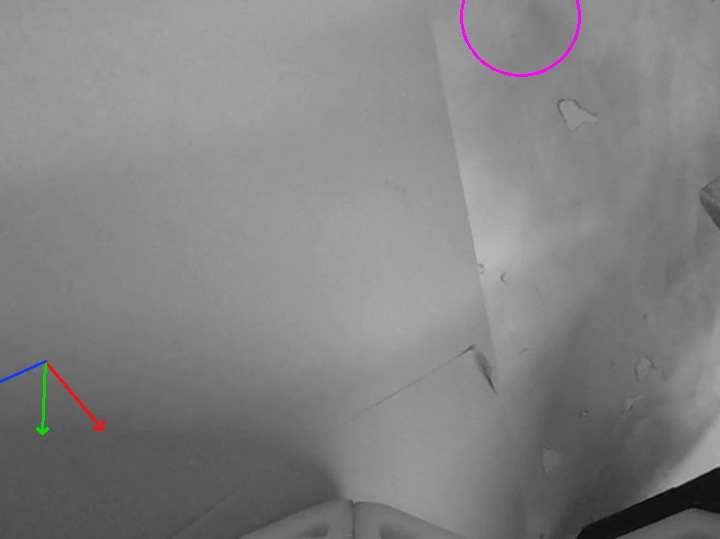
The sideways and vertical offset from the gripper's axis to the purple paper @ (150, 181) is twenty-six millimetres left and fifty-five millimetres up.
